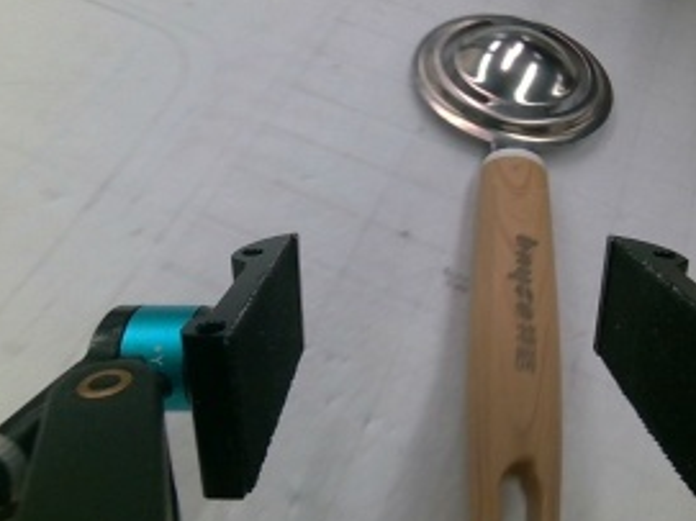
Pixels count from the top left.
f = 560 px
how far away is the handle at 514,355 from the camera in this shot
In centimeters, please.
It's 13.0 centimeters away.
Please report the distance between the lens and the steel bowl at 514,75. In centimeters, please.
It's about 19.7 centimeters away.
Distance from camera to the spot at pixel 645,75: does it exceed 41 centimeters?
no
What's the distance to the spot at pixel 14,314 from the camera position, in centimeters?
Estimated at 16.3 centimeters.
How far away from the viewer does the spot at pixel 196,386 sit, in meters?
I'd say 0.073 meters.
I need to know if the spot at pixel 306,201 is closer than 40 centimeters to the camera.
yes
